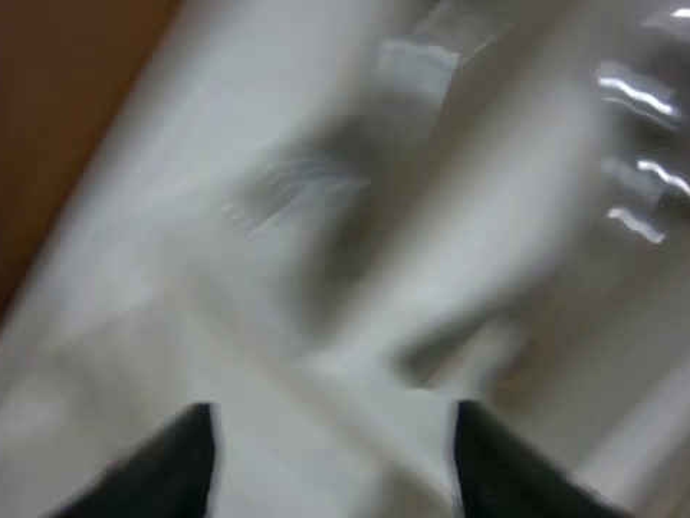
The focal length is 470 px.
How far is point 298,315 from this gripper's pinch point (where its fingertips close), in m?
0.137

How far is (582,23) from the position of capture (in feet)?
0.613

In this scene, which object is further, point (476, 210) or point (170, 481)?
point (476, 210)

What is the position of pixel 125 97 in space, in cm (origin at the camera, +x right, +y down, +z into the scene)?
(-11.4, -8.4, 24.0)

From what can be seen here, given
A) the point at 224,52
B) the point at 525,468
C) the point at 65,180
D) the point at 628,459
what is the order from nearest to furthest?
1. the point at 525,468
2. the point at 224,52
3. the point at 628,459
4. the point at 65,180

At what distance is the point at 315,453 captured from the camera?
0.780 ft

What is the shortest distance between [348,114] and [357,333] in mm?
102

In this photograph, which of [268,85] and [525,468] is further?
[268,85]

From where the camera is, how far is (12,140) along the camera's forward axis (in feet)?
0.841

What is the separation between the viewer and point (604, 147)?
0.652 ft

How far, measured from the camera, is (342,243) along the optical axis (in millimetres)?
222

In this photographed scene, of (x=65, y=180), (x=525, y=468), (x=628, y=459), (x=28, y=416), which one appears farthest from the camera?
(x=65, y=180)

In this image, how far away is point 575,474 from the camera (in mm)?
213

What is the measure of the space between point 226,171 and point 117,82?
8.1cm

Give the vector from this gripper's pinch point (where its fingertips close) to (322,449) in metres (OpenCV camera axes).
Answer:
(-0.009, 0.063, 0.142)

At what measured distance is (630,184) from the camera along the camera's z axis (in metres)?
0.197

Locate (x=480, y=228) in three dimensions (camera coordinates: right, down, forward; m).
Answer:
(0.062, -0.014, 0.214)

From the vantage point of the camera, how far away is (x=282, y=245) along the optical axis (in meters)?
0.228

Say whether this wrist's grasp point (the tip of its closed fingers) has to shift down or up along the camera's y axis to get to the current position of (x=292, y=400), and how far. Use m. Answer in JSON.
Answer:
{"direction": "down", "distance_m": 0.038}

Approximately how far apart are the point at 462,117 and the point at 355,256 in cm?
7.8

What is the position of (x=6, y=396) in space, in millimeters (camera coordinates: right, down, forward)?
(-160, 65, 215)

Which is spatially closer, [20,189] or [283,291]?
[283,291]

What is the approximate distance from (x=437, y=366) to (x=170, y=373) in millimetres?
141

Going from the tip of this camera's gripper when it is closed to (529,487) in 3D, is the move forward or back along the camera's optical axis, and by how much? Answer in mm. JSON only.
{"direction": "back", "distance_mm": 35}

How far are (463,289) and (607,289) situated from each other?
60 mm

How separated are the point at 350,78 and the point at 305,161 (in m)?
0.043

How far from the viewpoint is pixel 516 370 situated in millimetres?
212
